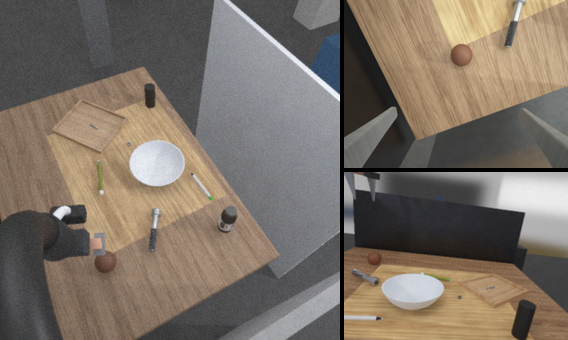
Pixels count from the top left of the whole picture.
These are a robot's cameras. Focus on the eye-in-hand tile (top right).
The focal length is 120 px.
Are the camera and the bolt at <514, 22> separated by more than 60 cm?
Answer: no
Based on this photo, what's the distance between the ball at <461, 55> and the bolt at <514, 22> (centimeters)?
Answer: Around 15.9 cm, point to point.
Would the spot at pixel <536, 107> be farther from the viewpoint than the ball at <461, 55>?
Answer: yes
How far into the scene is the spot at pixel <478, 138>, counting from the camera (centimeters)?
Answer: Somewhere near 43.9 cm.
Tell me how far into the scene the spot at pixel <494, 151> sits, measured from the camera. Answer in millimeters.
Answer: Around 360 mm.
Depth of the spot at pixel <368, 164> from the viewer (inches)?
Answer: The depth is 9.3 in.
